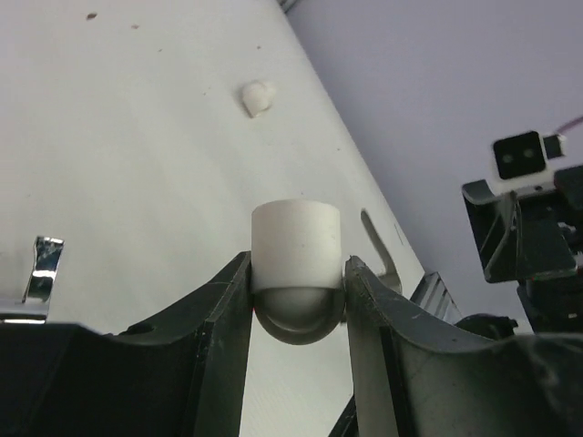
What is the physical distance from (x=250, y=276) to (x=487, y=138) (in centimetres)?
71.0

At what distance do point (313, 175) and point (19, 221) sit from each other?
412mm

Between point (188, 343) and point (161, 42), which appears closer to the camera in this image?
point (188, 343)

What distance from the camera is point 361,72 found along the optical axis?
2.595 ft

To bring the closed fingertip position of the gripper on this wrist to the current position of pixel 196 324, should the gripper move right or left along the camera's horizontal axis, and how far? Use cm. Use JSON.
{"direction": "left", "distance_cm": 2.3}

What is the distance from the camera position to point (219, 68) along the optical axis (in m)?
0.508

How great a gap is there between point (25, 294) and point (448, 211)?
739 mm

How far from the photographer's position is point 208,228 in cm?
36.6

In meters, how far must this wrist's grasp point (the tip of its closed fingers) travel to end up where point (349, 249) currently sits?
0.427

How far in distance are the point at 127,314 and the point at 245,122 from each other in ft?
1.039

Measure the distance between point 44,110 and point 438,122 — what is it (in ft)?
2.226

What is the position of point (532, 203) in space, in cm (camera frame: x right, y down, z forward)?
(20.7, -1.4, 30.9)

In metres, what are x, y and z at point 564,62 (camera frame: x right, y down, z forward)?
(0.464, -0.271, 0.610)

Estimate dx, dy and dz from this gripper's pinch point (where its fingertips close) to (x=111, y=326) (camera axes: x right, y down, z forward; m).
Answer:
(-0.135, 0.059, 0.108)

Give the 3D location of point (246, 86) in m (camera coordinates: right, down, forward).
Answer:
(-0.071, -0.189, 0.507)

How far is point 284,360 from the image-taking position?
1.204 feet

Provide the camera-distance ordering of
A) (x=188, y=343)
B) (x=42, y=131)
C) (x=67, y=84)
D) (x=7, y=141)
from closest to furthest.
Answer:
(x=188, y=343), (x=7, y=141), (x=42, y=131), (x=67, y=84)

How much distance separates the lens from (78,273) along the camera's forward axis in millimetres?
256

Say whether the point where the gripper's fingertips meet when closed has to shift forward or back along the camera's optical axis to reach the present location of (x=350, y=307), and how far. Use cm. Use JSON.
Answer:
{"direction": "back", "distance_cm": 2.9}

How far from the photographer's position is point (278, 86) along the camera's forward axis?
2.049 feet

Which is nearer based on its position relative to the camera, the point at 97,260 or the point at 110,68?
the point at 97,260

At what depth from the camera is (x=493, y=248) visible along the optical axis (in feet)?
0.899

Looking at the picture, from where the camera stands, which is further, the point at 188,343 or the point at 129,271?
the point at 129,271

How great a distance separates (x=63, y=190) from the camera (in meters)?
0.272

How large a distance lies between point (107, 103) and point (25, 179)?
11.7 centimetres

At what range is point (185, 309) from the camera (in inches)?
3.45

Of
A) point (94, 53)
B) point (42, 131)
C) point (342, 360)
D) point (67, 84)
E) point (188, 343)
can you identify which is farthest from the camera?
point (342, 360)
